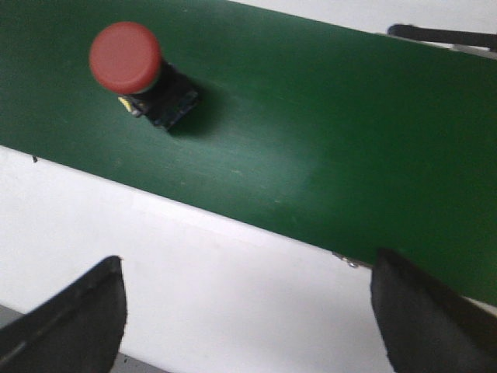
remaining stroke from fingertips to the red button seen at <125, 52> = 9.9 centimetres
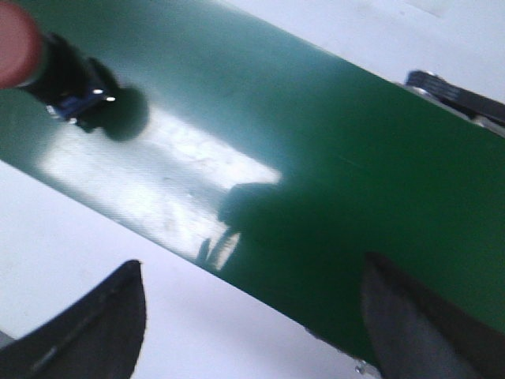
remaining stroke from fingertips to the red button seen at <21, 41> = 5.7 centimetres
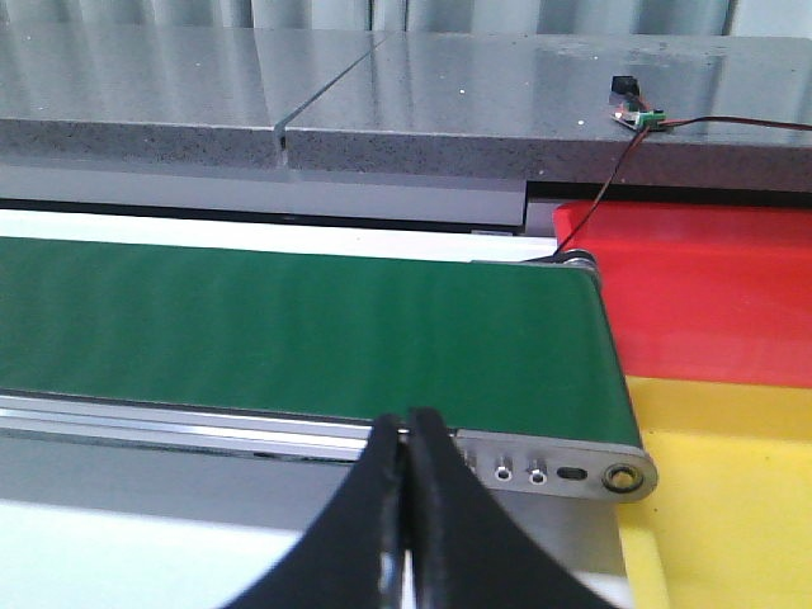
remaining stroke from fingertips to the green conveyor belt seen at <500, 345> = 18.4 centimetres
